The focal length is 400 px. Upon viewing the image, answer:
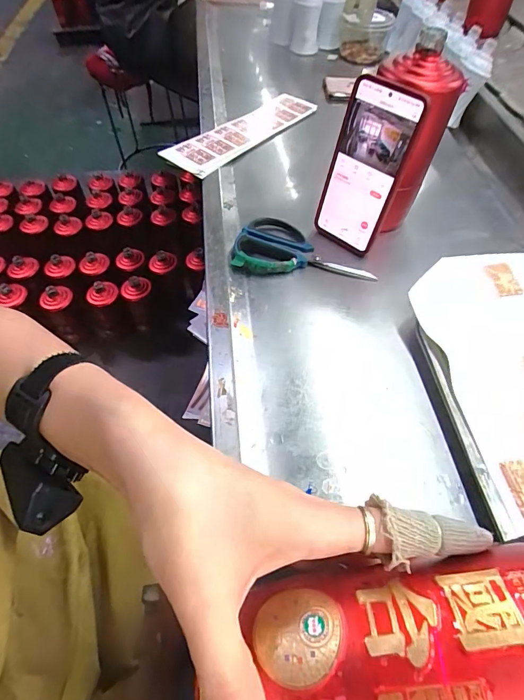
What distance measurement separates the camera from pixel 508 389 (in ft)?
1.218

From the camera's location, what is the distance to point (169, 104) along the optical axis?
1.582 metres

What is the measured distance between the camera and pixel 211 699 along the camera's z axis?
0.487 ft

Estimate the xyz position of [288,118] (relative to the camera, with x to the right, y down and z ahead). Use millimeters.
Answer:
(47, -402, 698)

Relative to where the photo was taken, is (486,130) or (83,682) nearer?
(83,682)

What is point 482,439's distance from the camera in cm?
34.0

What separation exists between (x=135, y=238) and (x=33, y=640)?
42.88 inches

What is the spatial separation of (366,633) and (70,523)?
0.910 ft

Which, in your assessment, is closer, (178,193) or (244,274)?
(244,274)

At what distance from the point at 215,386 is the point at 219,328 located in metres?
0.072

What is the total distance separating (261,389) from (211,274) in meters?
0.153

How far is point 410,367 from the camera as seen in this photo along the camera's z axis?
15.81 inches

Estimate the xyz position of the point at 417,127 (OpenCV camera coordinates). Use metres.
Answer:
(0.151, -0.216, 0.390)

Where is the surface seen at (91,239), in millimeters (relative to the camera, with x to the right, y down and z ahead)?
(-508, -330, 1196)

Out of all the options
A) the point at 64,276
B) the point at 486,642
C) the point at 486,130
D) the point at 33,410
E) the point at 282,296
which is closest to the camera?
the point at 486,642

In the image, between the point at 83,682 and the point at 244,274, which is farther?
the point at 244,274

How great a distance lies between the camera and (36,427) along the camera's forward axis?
0.807 feet

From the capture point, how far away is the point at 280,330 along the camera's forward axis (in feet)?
1.368

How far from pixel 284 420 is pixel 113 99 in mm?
1748

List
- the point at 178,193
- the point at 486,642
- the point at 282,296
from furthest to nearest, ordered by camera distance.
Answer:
1. the point at 178,193
2. the point at 282,296
3. the point at 486,642

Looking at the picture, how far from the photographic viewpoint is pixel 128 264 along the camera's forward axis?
1083 millimetres

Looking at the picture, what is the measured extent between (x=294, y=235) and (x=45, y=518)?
38.0 centimetres

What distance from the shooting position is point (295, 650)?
0.166 meters
